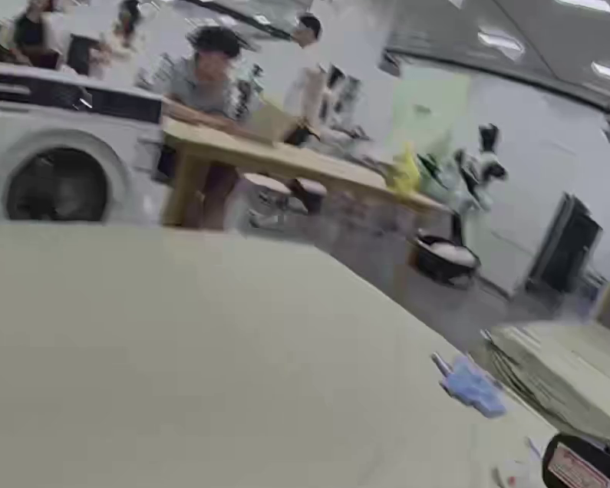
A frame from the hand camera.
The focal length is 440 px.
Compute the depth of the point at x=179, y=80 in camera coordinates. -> About 211.5 centimeters.
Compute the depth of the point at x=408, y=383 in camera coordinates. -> About 70.2 centimeters.
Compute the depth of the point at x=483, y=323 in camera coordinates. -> About 343.4 centimeters.
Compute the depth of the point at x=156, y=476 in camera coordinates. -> About 33.8 centimeters.
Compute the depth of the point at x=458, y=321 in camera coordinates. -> About 325.4 centimeters.
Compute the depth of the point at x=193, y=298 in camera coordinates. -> About 70.7 centimeters.
